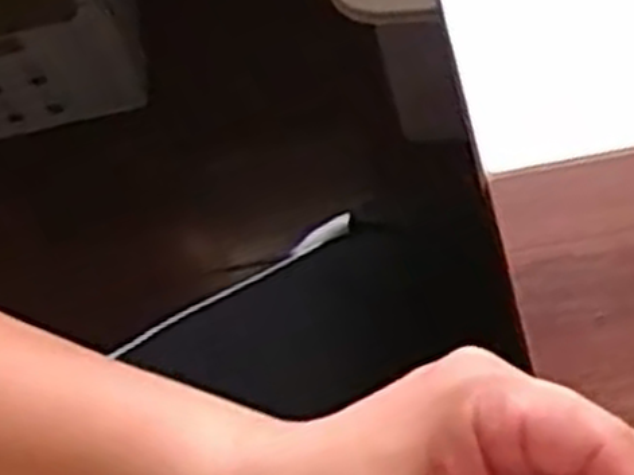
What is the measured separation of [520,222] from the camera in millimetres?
411

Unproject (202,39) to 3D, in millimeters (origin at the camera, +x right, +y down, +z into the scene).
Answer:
(-149, -259, 1399)

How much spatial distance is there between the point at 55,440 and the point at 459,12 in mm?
352

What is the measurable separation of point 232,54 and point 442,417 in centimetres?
116.4

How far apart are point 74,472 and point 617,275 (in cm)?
20.6

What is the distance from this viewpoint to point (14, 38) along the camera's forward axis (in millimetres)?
1097

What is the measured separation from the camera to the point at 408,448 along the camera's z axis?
28.5 cm

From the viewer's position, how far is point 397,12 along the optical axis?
0.891m

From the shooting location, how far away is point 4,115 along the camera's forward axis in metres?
1.224

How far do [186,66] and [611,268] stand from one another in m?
1.070

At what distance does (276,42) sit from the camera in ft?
4.569

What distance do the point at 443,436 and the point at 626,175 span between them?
0.574 ft

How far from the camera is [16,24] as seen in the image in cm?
107.1

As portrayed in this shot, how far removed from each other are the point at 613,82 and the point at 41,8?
2.026 feet

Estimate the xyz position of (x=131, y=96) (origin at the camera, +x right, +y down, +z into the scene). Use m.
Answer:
(-0.212, -0.163, 1.238)

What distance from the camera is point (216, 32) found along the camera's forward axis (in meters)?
1.397

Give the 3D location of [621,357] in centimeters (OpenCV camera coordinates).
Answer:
(11.4, 4.5, 39.6)

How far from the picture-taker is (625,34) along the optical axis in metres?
0.648
